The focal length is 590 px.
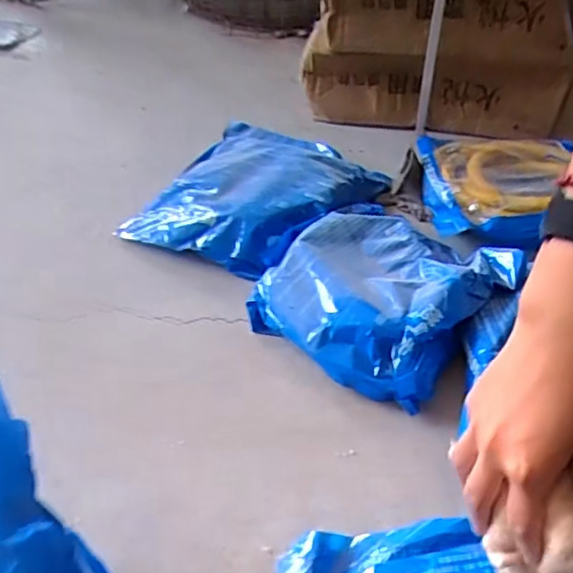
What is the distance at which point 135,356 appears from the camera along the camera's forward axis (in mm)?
615

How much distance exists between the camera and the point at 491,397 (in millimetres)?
350

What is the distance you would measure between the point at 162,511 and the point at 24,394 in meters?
0.188

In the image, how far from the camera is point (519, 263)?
64.1 cm

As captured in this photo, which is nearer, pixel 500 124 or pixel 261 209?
pixel 261 209

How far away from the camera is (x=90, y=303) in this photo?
0.682 metres

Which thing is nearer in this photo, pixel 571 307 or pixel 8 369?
pixel 571 307

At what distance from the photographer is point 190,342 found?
2.107ft

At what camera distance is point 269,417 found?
22.68 inches

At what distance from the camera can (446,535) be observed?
453 millimetres

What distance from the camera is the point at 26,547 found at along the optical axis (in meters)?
0.233

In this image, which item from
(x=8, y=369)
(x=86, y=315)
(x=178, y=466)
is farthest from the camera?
(x=86, y=315)

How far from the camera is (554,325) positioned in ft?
1.040

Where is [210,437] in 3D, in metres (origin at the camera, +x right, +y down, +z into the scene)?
(-0.072, 0.142, 0.561)

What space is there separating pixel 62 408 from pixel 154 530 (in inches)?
6.20

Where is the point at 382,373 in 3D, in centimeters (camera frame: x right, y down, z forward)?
(9.4, 8.5, 58.3)

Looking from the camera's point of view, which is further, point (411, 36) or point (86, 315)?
point (411, 36)

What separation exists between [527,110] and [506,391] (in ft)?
2.370

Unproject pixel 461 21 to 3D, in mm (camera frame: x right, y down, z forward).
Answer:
(248, -374, 841)

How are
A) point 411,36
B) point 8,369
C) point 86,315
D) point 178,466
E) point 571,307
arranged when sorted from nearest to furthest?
point 571,307 → point 178,466 → point 8,369 → point 86,315 → point 411,36

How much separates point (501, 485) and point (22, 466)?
0.262 metres

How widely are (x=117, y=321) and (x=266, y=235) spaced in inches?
8.02

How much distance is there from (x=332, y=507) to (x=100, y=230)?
1.569ft
